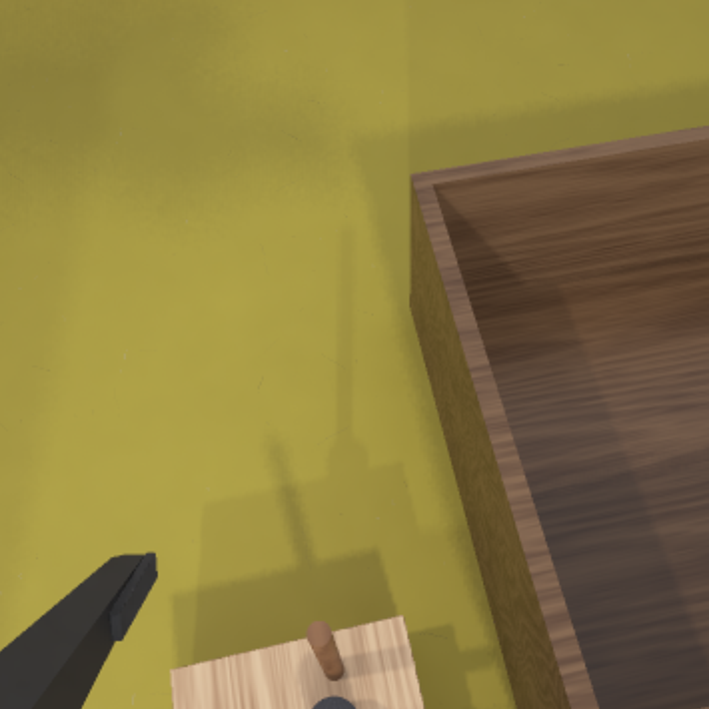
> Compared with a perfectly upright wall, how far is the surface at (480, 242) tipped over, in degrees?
about 0°
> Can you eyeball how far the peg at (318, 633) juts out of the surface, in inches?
about 3 inches
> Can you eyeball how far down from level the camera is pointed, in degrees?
about 58°
